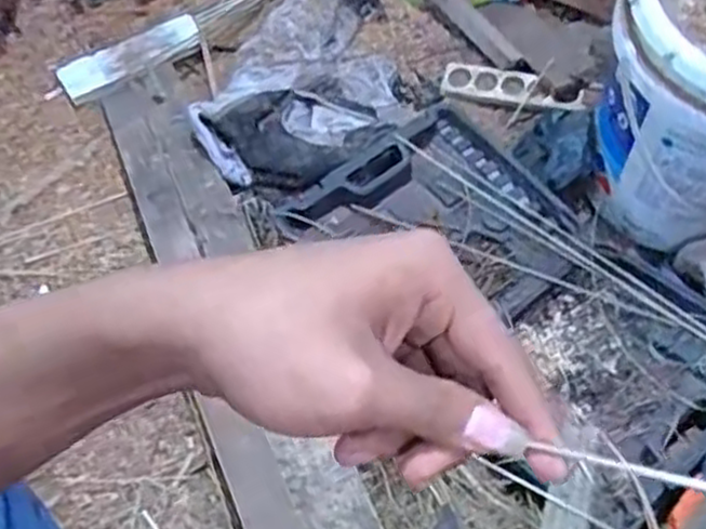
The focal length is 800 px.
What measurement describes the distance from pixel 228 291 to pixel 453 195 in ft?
2.828

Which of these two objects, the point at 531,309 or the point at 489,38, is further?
the point at 489,38

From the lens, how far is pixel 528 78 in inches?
50.24

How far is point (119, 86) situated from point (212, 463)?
0.654 m

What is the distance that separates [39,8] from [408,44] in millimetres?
630

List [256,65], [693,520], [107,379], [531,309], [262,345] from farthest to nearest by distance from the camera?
[256,65] > [531,309] > [693,520] > [107,379] > [262,345]

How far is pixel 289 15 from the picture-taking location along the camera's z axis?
1.281 m

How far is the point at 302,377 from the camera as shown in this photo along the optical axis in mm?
248

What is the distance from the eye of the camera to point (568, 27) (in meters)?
1.396

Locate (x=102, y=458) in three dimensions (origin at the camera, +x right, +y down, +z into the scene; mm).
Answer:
(-274, 213, 900)

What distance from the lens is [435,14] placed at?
1.471 m

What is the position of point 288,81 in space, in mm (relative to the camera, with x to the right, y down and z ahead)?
(-96, -274, 1218)

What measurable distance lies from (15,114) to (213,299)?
1.147 metres

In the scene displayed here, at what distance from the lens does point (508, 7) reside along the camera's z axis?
1.455 m

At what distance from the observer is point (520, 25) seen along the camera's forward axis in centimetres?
143.0

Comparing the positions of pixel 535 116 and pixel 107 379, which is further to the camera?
pixel 535 116

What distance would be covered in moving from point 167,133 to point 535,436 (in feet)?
3.180

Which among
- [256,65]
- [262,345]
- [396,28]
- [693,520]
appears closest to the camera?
[262,345]

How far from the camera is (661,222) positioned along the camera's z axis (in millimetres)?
1056

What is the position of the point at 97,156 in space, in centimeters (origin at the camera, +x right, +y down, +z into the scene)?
(-37.5, -15.9, 122.2)

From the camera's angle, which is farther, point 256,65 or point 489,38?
point 489,38

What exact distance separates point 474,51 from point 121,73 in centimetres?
57.8

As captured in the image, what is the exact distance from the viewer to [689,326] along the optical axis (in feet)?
3.077
